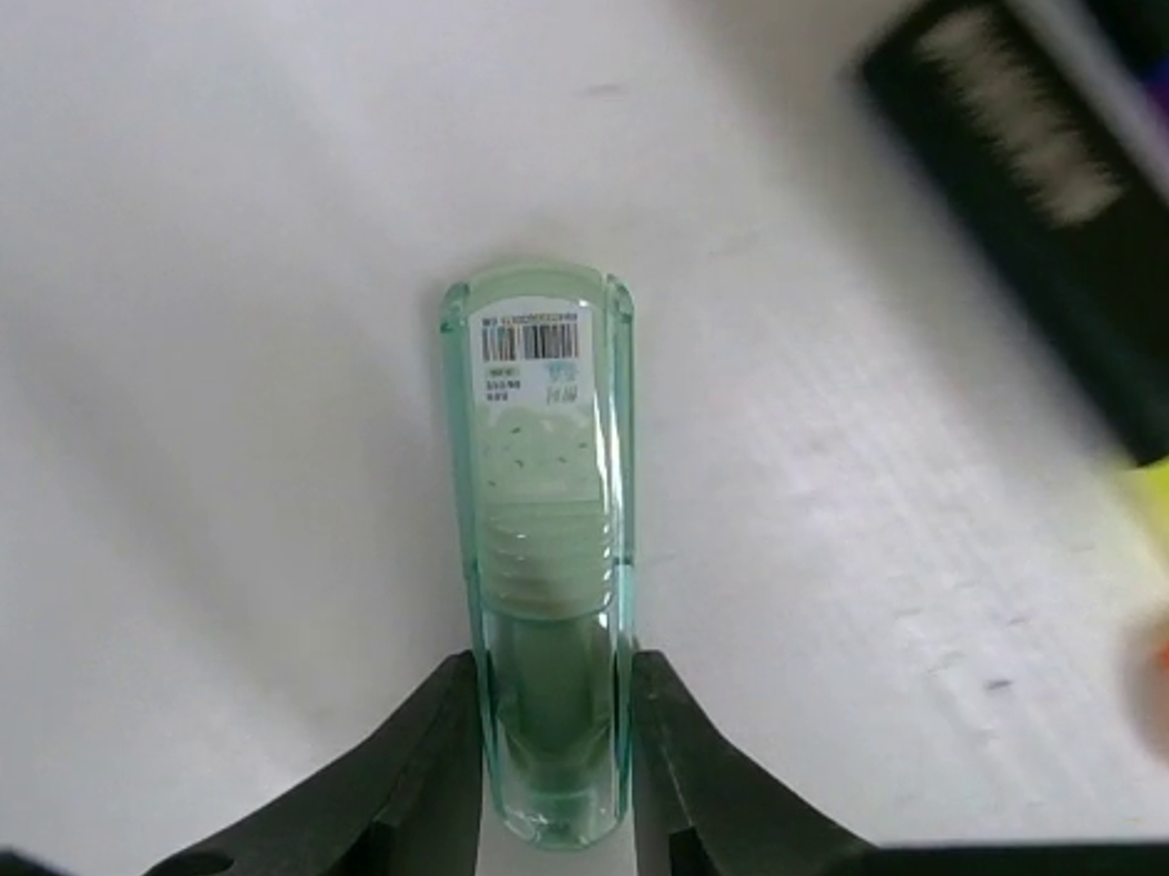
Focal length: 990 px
Edge to edge, how wide is the green highlighter in centimetres?
About 2.4 centimetres.
I'm curious how long the green highlighter is. Measure in centimetres.
About 8.6 centimetres.
what is distance of the green highlighter to the camera
Measure in centimetres.
About 13.1 centimetres.
